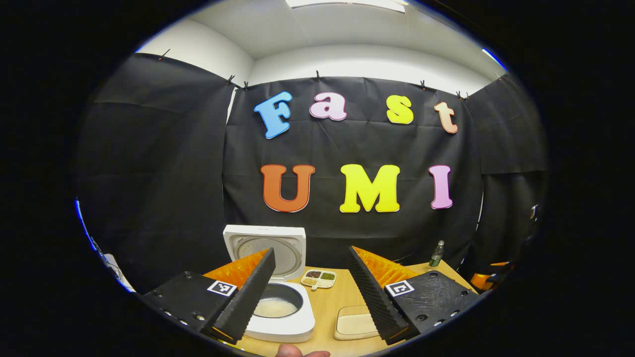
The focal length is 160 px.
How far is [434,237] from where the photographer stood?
69.0 centimetres

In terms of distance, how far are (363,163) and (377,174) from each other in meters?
0.097

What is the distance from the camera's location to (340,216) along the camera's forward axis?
79.8cm

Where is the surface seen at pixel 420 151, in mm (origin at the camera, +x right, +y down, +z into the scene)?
(584, -186, 746)

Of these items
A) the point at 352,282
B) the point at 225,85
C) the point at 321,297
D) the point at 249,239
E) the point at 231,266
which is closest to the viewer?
the point at 231,266

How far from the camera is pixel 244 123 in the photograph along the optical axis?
2.854ft

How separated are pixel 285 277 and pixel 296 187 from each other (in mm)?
526

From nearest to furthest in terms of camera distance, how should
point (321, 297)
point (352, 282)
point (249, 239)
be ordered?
1. point (249, 239)
2. point (321, 297)
3. point (352, 282)

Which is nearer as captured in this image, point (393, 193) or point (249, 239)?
point (249, 239)

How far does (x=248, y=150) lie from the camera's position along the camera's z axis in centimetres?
86.0

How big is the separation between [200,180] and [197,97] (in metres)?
0.548

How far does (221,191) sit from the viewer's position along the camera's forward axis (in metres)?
0.804

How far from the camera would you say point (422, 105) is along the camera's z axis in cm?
74.0

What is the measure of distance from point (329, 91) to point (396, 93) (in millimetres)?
431

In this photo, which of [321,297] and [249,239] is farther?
[321,297]

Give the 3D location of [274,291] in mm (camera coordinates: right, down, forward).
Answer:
(-136, 398, 373)

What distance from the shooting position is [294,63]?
0.913m

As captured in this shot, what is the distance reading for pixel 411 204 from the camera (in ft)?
2.464

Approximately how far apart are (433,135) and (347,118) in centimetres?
53.8

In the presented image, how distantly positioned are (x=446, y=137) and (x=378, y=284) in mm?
1058

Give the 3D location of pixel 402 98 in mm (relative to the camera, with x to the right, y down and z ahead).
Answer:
(532, -581, 756)

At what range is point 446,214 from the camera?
686 millimetres

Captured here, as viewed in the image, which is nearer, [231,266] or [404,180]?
[231,266]
